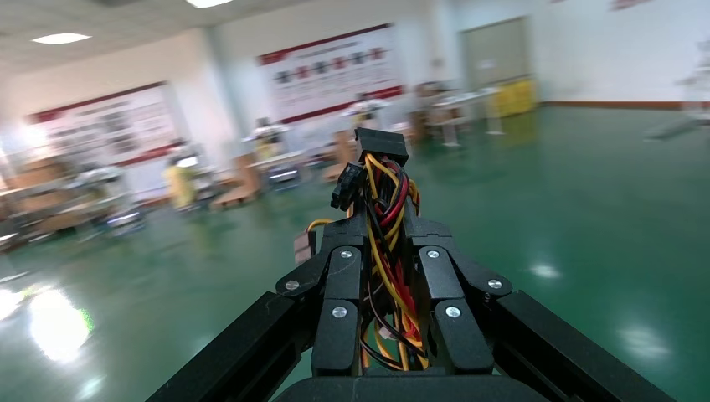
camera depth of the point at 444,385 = 6.5 cm
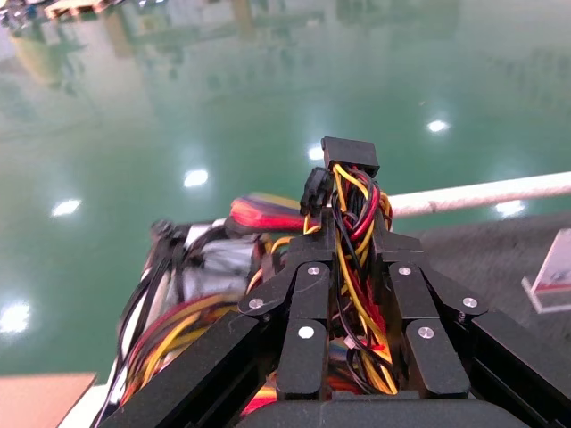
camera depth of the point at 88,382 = 41.2 cm
